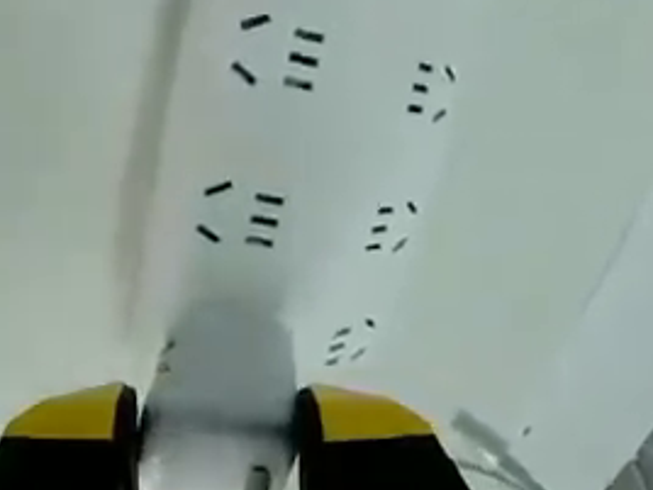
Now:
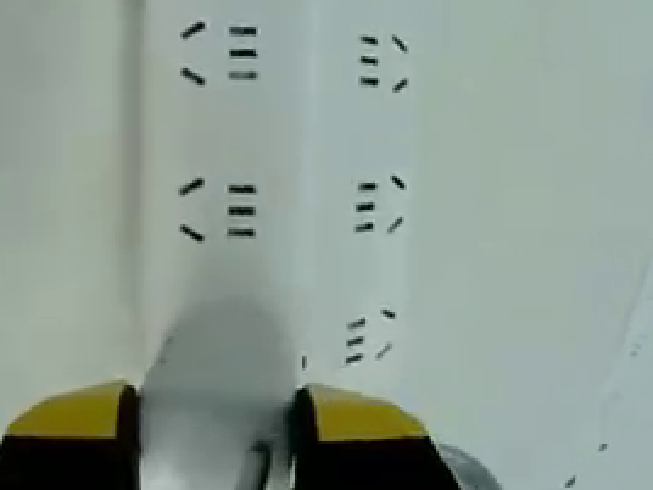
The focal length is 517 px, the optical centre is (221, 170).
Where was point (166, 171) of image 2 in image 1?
[192, 166]
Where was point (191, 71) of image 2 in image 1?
[242, 67]
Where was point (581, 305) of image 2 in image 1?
[526, 319]
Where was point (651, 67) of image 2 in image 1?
[647, 115]
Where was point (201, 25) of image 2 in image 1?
[265, 19]
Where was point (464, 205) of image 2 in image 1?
[453, 219]
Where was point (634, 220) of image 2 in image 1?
[592, 251]
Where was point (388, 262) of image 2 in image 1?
[384, 278]
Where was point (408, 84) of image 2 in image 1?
[446, 114]
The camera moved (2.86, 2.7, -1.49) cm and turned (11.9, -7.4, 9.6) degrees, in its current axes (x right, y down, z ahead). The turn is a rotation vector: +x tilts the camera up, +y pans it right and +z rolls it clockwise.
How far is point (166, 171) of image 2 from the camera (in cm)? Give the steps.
In image 1: (192, 166)
Lens distortion: small
With the camera's turn undone = (192, 166) rotated by (-11.9, 7.4, -9.6) degrees = (268, 274)
Shift in y = 274 − 171 = 103 px
Pixels from centre = 274 − 170 = 104 px
Depth = (focal length × move down − pixels from centre × move ahead) / shift = (517 × 2.7 − 104 × (-1.49)) / 103 = (1395.9 − (-154.96)) / 103 = 1550.86 / 103 = 15.1 cm
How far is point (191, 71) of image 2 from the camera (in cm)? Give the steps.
In image 1: (242, 67)
Lens distortion: small
With the camera's turn undone = (242, 67) rotated by (-11.9, 7.4, -9.6) degrees = (300, 167)
Shift in x = 300 − 191 = 109 px
Pixels from centre = 300 − 221 = 79 px
Depth = (focal length × move right − pixels from centre × move ahead) / shift = (517 × 2.86 − 79 × (-1.49)) / 109 = (1478.62 − (-117.71)) / 109 = 1596.33 / 109 = 14.6 cm
